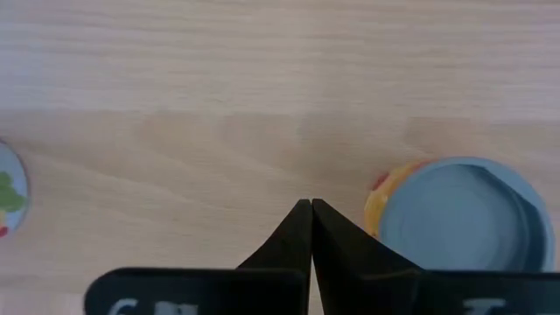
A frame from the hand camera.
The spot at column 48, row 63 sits 16 cm from the camera.
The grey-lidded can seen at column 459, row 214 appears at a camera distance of 12 cm.
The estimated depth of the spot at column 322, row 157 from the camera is 14 cm.
